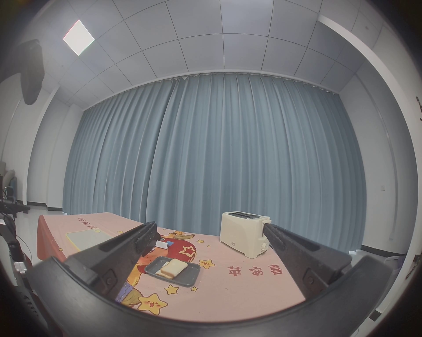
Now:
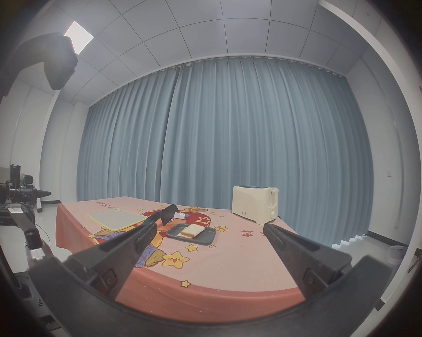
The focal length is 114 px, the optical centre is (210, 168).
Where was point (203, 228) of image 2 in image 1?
[185, 264]
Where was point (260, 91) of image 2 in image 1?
[254, 109]
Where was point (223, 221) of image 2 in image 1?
[209, 252]
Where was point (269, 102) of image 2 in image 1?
[262, 120]
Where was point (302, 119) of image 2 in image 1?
[296, 137]
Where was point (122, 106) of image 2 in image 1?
[115, 114]
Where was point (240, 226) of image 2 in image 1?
[228, 260]
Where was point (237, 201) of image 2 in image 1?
[226, 230]
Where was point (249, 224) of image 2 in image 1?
[237, 257]
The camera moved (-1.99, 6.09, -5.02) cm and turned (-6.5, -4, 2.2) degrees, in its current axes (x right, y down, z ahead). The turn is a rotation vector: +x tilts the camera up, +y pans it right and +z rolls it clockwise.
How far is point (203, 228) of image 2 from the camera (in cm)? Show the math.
Same point in image 1: (185, 264)
Lens distortion: too large to triangulate
Estimated depth ≈ 37.9 cm
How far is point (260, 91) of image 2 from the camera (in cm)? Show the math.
Same point in image 1: (254, 109)
Lens distortion: too large to triangulate
Estimated depth ≈ 119.2 cm
